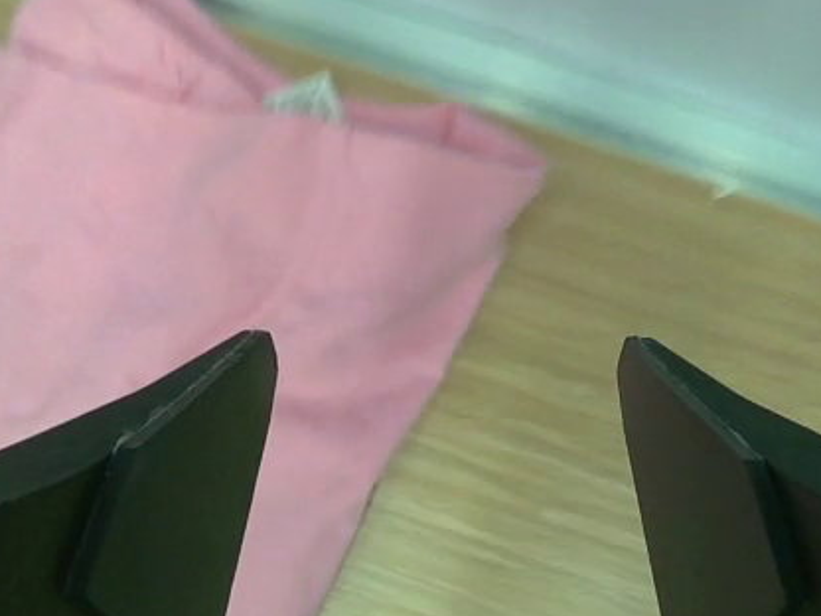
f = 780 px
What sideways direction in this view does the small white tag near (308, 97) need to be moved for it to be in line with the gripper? Right
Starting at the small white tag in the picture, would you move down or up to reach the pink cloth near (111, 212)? Down
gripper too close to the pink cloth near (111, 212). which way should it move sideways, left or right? Right
